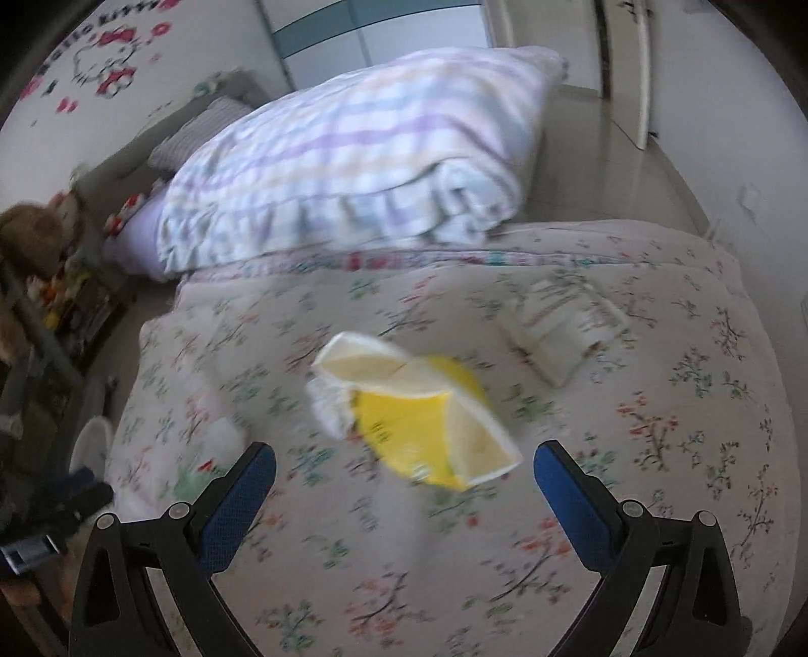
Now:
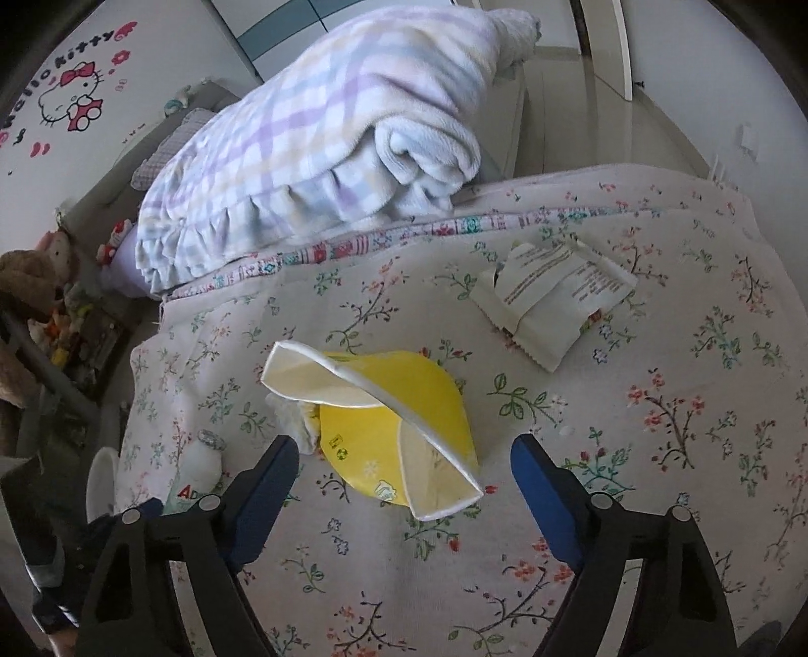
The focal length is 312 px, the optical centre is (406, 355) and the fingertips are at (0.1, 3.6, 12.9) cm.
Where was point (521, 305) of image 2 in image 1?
[538, 331]
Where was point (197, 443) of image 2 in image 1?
[216, 422]
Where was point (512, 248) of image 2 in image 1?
[533, 283]
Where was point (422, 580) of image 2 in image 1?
[443, 553]
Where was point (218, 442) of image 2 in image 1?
[241, 423]
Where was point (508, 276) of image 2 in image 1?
[529, 306]
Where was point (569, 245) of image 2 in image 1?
[579, 286]
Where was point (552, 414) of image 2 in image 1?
[556, 419]
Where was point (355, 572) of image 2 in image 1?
[379, 547]
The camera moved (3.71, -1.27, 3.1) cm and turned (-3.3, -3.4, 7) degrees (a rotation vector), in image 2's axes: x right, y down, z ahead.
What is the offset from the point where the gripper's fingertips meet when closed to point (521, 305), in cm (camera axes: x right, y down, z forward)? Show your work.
In image 1: (538, 331)
Lens distortion: too large to triangulate
Depth ≈ 17.0 cm
Right of the camera ≈ 6.6 cm
Down from the camera ≈ -2.9 cm
From the fingertips = (right, down, depth) - fingertips = (6.6, -2.9, 17.0) - (0.1, 3.6, 12.9) = (6.5, -6.5, 4.1) cm
Is that point where the fingertips would close? no
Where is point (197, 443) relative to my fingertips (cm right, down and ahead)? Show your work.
In image 1: (216, 422)
Lens distortion: too large to triangulate
Depth ≈ 19.1 cm
Right of the camera ≈ -15.9 cm
Down from the camera ≈ 6.7 cm
From the fingertips = (right, down, depth) - fingertips = (-15.9, 6.7, 19.1) - (0.1, 3.6, 12.9) = (-16.0, 3.1, 6.2) cm
Is that point where the fingertips would close? no
